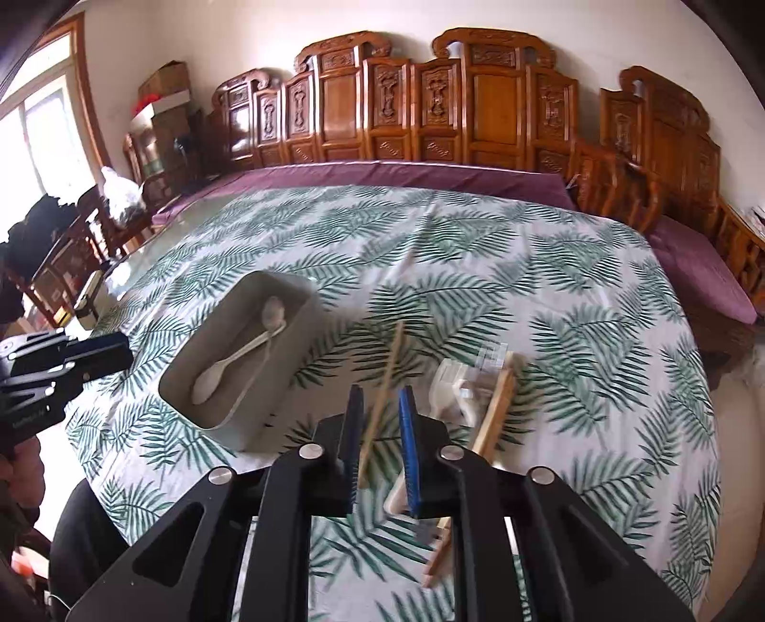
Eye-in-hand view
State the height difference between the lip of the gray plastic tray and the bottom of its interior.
5.2 cm
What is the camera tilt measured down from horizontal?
44°
